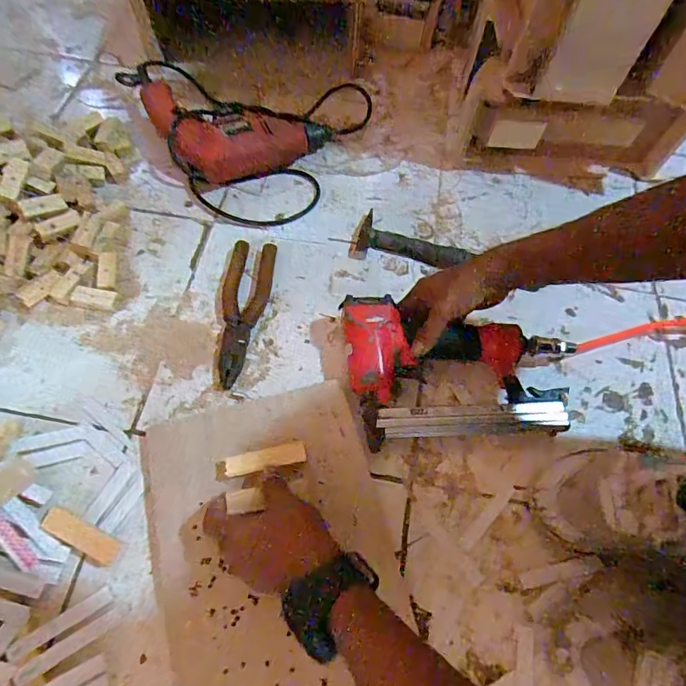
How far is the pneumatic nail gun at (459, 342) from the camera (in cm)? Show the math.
Edges: (349, 388), (568, 389)
Real size across the line of sight ≈ 24.0 cm
Size in the image = √((568 - 349)² + (389 - 388)²) = 219 px
Focal length ≈ 450 px
Depth = focal length · real size / size in the image = 450 · 24.0 / 219 = 49.3 cm
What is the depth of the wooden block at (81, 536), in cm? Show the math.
Edges: (45, 515), (116, 558)
Real size across the line of sight ≈ 7.9 cm
Size in the image = √((116 - 45)² + (558 - 515)²) = 83 px
Depth = focal length · real size / size in the image = 450 · 7.9 / 83 = 42.8 cm
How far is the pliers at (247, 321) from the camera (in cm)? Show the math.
Edges: (249, 244), (220, 387)
Real size across the line of sight ≈ 17.7 cm
Size in the image = √((249 - 220)² + (387 - 244)²) = 146 px
Depth = focal length · real size / size in the image = 450 · 17.7 / 146 = 54.6 cm
